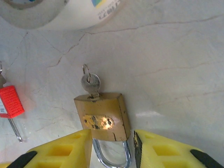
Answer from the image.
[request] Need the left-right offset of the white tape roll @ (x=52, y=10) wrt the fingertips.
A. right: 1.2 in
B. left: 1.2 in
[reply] B.
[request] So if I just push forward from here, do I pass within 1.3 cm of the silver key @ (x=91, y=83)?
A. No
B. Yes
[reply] A.
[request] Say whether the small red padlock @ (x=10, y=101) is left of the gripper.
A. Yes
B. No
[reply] A.
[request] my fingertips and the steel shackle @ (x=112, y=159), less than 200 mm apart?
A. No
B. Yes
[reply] B.
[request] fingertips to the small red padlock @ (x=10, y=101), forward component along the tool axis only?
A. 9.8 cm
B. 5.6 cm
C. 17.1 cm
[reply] A.
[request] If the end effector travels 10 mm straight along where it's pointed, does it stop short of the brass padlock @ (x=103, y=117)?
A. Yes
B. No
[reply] A.
